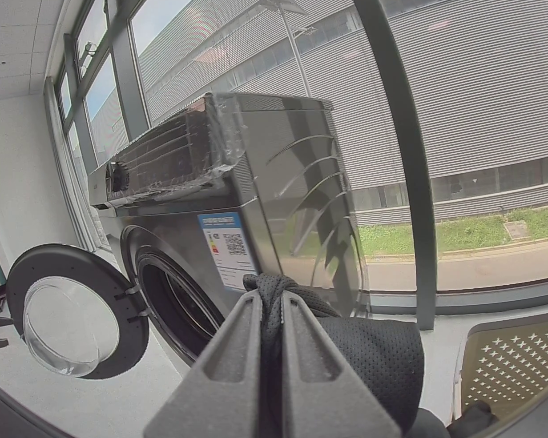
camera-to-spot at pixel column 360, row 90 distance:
654 millimeters
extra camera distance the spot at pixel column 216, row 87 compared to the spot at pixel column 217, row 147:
745 millimeters
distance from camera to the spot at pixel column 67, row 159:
2750 millimeters
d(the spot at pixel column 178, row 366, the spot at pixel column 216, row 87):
1172 millimeters
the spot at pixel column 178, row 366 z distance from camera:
719 millimeters
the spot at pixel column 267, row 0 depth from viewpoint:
661 millimeters
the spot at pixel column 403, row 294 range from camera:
889 millimeters
